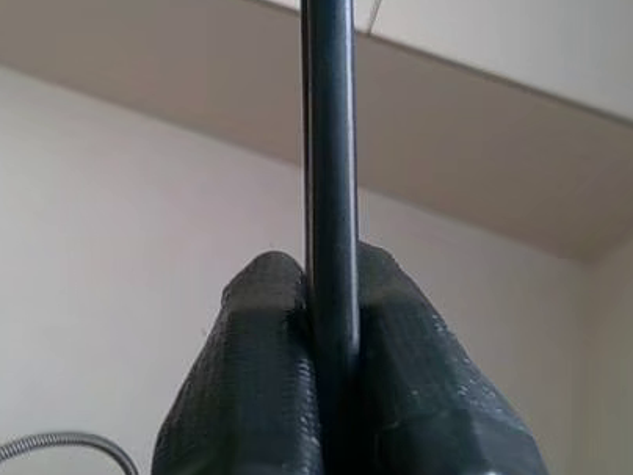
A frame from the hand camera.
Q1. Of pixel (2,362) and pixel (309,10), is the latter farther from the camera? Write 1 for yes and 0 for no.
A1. 0

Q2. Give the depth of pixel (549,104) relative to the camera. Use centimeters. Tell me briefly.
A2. In camera coordinates, pixel (549,104) has a depth of 72.5 cm.

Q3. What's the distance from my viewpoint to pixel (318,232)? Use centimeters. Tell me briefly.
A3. The camera sees pixel (318,232) at a depth of 6.9 cm.

